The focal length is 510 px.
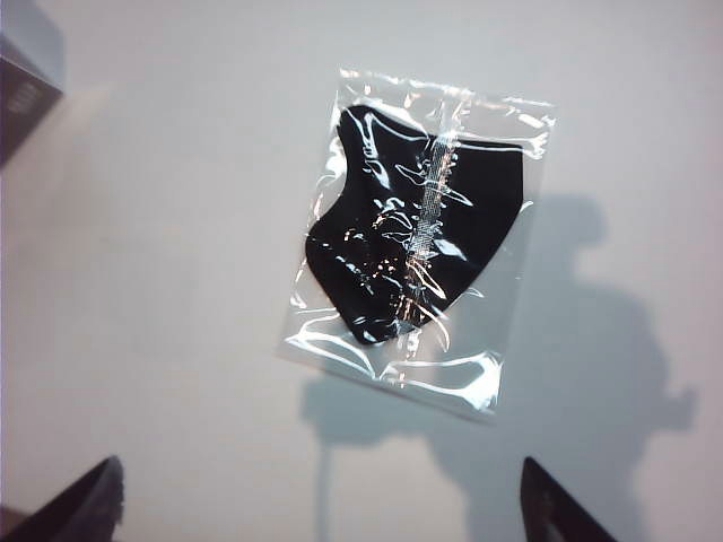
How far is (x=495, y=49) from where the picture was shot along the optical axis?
0.283 meters

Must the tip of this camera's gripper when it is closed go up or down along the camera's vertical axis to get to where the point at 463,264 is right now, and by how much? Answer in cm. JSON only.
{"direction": "up", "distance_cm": 4.0}

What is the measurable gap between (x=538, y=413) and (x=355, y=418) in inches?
3.71

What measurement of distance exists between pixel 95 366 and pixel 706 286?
0.335 m

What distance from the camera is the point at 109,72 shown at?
32.6cm

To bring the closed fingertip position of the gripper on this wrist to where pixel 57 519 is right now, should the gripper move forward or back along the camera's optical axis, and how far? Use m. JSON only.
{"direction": "back", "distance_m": 0.018}

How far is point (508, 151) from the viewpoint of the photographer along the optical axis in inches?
10.82

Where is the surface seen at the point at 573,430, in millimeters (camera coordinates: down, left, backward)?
(80, -102, -256)

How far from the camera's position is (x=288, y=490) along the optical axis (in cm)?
27.8

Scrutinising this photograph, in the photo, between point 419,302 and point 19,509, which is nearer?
point 419,302

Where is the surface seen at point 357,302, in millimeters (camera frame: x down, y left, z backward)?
(18, 6, -280)

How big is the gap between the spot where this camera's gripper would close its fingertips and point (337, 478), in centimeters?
19.3

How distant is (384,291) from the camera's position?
278 mm

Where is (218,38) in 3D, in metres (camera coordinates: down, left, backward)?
(-0.141, 0.091, -0.315)

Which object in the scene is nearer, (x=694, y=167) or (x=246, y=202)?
(x=694, y=167)

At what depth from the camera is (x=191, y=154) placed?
0.309 metres

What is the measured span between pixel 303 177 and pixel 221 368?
11.8 centimetres

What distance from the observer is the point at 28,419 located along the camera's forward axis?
0.311 metres

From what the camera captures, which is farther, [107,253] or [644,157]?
[107,253]

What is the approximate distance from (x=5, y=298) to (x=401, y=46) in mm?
287

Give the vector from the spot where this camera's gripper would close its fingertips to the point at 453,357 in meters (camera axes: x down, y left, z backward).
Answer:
(0.009, -0.054, -0.174)

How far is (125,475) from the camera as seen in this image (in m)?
0.088

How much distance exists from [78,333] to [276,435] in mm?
137

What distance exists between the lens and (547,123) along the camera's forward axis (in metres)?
0.273

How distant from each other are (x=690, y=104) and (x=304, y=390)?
0.250m
